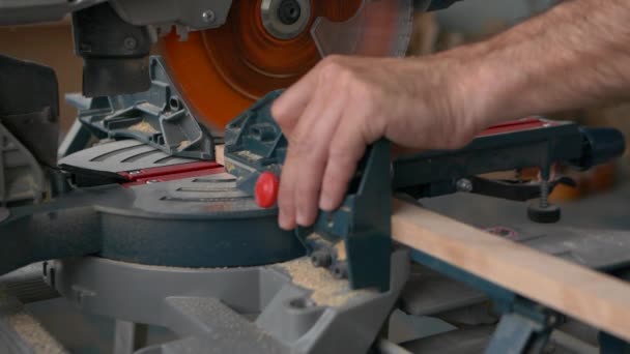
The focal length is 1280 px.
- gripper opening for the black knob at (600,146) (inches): 2
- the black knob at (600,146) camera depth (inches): 47
